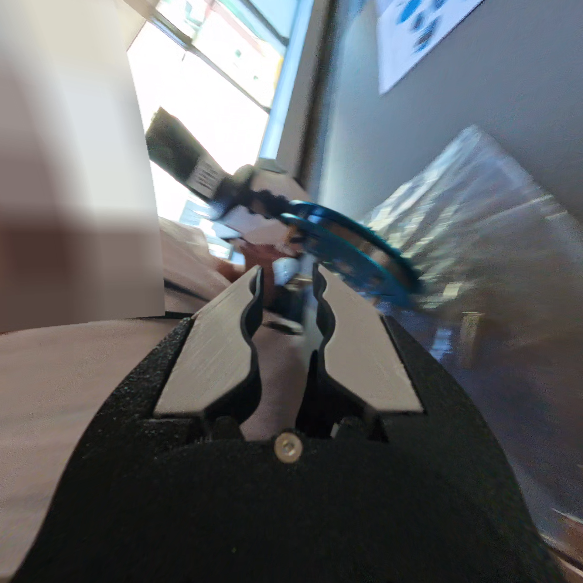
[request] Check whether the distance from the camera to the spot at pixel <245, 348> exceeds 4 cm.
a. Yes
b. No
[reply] a.
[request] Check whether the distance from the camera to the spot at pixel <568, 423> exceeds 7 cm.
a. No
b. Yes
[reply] b.
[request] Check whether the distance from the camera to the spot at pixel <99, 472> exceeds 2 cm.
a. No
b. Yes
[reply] b.
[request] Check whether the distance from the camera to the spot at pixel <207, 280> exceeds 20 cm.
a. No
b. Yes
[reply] b.
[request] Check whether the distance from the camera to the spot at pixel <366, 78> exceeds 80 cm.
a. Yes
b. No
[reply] b.
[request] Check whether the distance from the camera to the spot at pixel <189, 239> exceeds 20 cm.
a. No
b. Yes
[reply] b.
